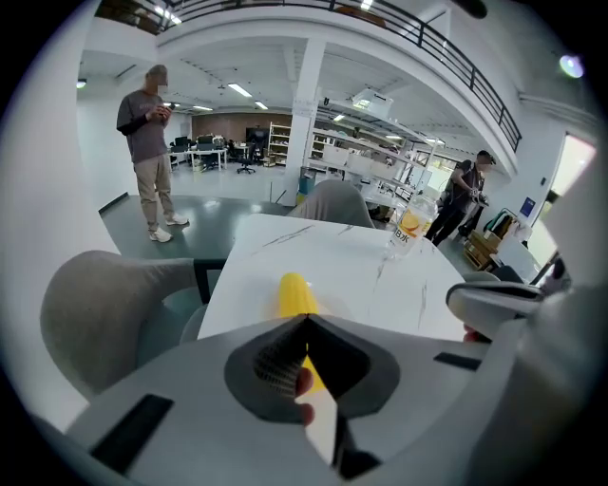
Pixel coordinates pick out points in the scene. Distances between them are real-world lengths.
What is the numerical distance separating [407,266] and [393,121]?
2266 mm

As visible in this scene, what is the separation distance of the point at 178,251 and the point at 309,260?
1474 millimetres

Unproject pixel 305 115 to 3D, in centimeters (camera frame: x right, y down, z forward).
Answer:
(1.4, -154.2, 138.8)

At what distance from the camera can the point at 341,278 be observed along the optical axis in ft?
0.868

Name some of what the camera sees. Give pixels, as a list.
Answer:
- corn cob (294, 293)

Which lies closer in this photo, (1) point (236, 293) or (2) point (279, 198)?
(1) point (236, 293)

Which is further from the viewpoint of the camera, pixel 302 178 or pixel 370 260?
pixel 302 178

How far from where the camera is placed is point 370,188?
2091mm

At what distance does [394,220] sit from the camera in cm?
255.3

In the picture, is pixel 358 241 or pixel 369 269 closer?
pixel 369 269

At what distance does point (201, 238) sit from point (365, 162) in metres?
2.306

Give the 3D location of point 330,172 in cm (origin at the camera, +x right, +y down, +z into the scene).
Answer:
(44.8, -123.1, 231.5)

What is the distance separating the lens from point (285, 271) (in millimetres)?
255

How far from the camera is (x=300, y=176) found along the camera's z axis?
1.764 m

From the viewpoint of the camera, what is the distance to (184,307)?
76.3 cm

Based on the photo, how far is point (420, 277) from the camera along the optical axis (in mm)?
305

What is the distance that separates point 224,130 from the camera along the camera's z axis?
423.9 centimetres

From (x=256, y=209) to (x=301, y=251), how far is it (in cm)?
192.8
